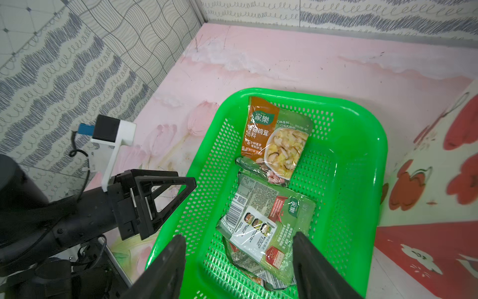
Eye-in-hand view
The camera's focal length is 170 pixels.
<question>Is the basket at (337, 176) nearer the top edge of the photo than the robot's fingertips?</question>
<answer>yes</answer>
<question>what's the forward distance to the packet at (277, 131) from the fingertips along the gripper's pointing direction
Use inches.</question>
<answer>9.8 in</answer>
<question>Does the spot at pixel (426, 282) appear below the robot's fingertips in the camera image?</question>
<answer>yes</answer>
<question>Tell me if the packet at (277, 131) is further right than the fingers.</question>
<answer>yes</answer>
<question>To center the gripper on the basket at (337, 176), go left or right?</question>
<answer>right</answer>
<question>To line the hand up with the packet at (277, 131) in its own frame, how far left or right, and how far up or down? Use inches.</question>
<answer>3.1 in right, then 1.4 in down</answer>
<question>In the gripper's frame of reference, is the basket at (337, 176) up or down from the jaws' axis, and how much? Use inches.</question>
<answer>3.5 in down</answer>
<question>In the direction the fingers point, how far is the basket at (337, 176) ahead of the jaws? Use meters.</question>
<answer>0.184 m</answer>
